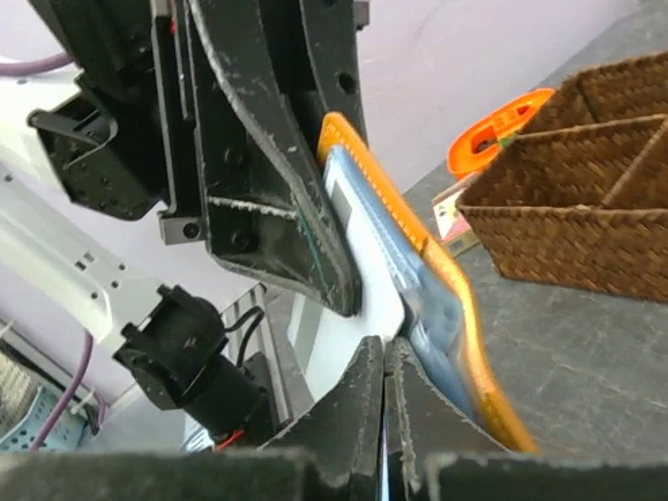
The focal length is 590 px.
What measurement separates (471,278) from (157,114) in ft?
1.033

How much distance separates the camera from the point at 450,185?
71.0cm

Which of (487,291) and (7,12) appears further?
(7,12)

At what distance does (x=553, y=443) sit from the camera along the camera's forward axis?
0.328m

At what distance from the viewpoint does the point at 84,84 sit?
298 mm

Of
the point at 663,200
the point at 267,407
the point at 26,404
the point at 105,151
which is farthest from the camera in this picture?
the point at 26,404

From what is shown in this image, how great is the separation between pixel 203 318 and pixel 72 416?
1.384ft

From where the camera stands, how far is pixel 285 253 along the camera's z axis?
198mm

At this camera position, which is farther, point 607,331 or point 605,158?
point 605,158

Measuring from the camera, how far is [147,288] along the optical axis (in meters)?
0.522

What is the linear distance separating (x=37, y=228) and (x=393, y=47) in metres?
0.516

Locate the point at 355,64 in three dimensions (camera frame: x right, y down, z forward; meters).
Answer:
(0.008, -0.065, 0.206)

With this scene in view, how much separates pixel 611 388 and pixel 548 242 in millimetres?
114

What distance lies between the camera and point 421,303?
138 millimetres

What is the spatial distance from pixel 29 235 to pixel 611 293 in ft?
1.472

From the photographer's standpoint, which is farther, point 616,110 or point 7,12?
point 7,12

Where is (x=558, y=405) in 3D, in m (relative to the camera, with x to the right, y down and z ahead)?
(0.140, 0.097, 0.348)

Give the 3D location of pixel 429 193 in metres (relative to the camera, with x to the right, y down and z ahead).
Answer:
(0.122, -0.071, 0.733)

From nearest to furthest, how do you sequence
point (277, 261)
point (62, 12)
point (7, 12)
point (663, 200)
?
point (277, 261), point (62, 12), point (663, 200), point (7, 12)

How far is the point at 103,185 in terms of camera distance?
0.330 meters

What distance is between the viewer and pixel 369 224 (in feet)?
0.503

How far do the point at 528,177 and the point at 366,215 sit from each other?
0.396 meters

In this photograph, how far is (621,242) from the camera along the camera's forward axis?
13.38 inches
